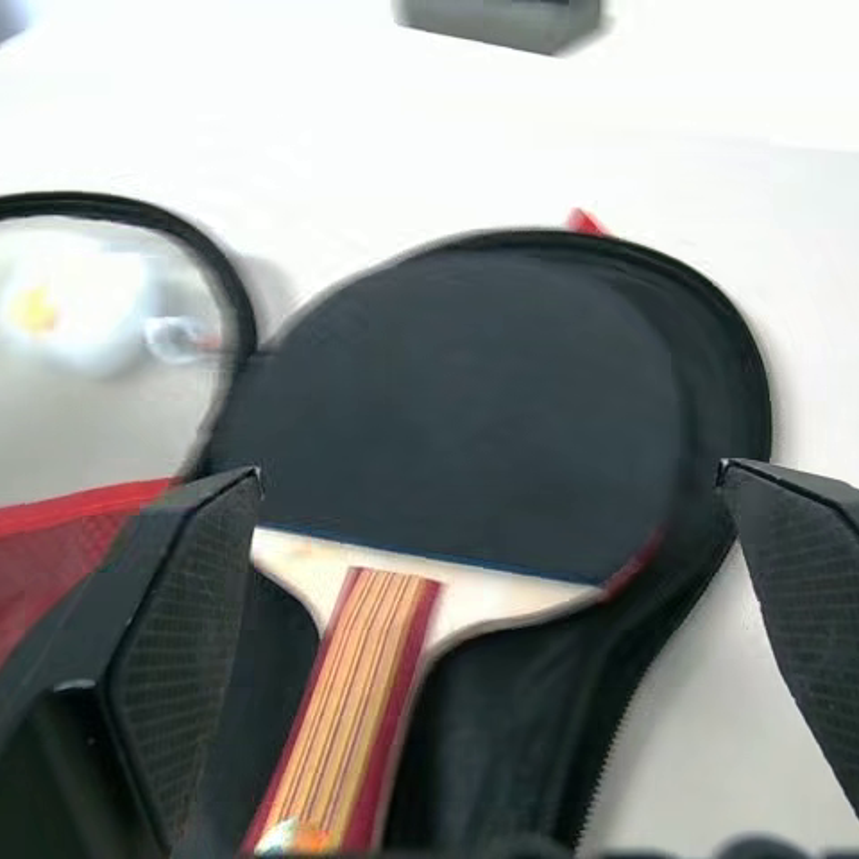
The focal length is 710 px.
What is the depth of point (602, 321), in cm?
26.8
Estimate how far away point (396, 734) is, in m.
0.171
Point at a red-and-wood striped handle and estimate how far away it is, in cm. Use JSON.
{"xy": [324, 804], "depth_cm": 15.9}
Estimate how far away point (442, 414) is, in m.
0.247
